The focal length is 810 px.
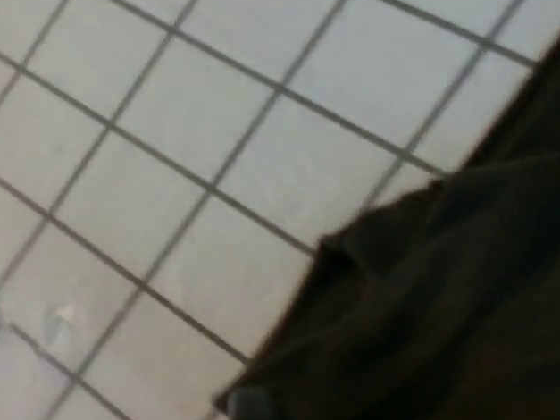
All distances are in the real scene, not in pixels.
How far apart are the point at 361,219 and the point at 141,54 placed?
9.5 cm

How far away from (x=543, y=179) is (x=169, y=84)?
0.118 meters

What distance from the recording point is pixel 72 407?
259mm

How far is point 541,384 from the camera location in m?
0.226

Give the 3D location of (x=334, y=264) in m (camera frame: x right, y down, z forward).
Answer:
(0.016, 0.016, 0.242)

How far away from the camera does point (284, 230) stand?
24.9cm

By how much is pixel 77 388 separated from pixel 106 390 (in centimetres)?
1.1

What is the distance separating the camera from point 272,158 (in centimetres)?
25.5

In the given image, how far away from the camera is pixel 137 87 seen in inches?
10.70

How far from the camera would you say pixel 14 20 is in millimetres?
291

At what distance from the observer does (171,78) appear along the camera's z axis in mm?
269

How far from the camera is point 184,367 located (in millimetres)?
251

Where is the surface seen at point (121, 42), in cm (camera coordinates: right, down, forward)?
(-5.5, -5.8, 27.6)

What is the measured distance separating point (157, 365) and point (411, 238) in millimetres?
87

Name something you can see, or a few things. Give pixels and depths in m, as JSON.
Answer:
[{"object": "flat cloth", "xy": [536, 347], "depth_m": 0.228}]
